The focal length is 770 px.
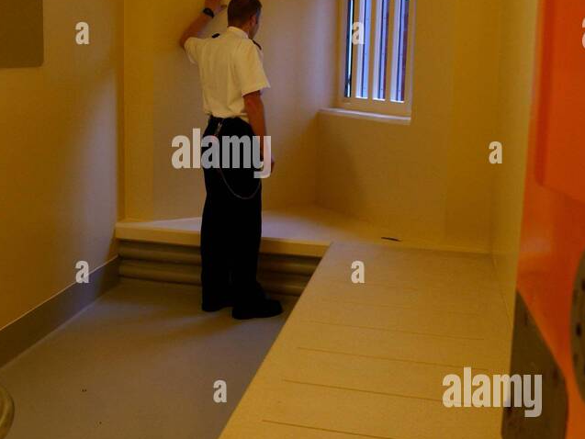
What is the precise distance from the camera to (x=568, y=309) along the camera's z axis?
797 millimetres

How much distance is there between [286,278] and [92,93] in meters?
1.42

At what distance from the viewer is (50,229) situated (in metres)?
3.52

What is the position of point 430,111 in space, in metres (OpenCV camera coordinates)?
(0.69, -0.55, 3.95)

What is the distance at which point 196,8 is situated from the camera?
4.26 metres

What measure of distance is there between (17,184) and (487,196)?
2189 mm

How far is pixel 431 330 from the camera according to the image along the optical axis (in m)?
2.59

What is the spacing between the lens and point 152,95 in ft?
13.8

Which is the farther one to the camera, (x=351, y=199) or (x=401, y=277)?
(x=351, y=199)

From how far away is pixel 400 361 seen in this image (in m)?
2.28

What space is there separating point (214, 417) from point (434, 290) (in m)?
0.99

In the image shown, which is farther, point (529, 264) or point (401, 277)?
point (401, 277)

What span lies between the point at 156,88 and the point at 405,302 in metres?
2.03

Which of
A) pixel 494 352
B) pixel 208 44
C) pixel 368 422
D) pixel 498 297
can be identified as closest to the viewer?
pixel 368 422

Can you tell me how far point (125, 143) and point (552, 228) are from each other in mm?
3602

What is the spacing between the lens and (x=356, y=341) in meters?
2.42

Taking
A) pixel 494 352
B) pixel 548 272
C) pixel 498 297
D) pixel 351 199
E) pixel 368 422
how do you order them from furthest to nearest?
pixel 351 199 → pixel 498 297 → pixel 494 352 → pixel 368 422 → pixel 548 272

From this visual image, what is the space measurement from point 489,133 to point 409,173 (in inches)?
20.4

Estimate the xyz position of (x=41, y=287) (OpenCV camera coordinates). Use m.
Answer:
(-1.17, 0.31, 3.50)

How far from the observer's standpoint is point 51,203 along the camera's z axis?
3513 mm

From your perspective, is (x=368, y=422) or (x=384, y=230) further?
(x=384, y=230)

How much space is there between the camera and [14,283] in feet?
10.7

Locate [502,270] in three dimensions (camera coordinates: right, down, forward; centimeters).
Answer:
(81, 20, 309)
